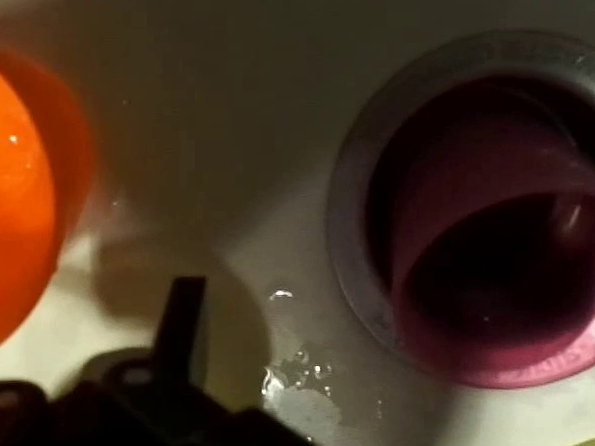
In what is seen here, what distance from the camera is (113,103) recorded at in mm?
220

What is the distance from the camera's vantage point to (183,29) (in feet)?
0.713

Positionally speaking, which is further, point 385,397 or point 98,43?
point 385,397

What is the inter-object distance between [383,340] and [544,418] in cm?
6.0

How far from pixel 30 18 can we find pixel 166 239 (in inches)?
3.04

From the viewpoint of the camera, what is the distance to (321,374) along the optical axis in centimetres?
23.9

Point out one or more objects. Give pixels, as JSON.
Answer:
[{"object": "round silvery metal drain ring", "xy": [504, 53]}]

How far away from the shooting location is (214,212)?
0.228m

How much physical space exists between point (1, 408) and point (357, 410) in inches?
6.14

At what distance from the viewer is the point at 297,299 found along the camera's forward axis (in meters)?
0.234

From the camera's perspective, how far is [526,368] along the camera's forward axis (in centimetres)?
23.9

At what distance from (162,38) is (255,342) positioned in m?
0.099

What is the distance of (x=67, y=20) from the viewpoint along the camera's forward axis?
21.5 cm

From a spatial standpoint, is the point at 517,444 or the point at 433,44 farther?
the point at 517,444

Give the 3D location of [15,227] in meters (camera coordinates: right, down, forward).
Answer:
(-0.086, 0.001, 0.219)

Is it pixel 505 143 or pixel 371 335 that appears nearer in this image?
pixel 505 143

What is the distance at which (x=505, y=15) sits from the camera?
22.1cm

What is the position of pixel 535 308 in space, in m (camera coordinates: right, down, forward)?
(0.078, 0.028, 0.245)
